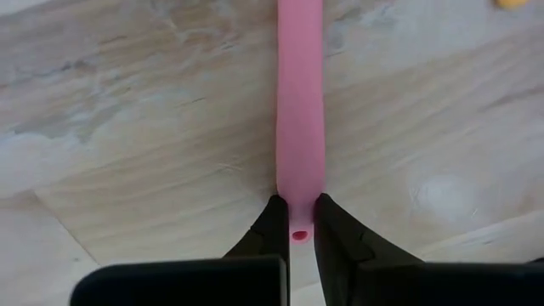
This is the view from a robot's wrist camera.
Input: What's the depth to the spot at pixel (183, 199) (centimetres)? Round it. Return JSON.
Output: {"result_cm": 11}
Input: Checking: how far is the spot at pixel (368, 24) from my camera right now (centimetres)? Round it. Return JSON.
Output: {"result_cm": 9}
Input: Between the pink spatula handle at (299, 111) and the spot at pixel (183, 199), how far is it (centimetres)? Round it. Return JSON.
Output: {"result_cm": 6}
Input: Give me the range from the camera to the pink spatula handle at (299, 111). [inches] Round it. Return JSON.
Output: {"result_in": 4}
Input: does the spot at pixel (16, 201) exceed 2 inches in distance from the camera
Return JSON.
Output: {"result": true}
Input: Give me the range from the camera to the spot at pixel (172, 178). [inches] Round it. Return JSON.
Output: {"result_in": 4}
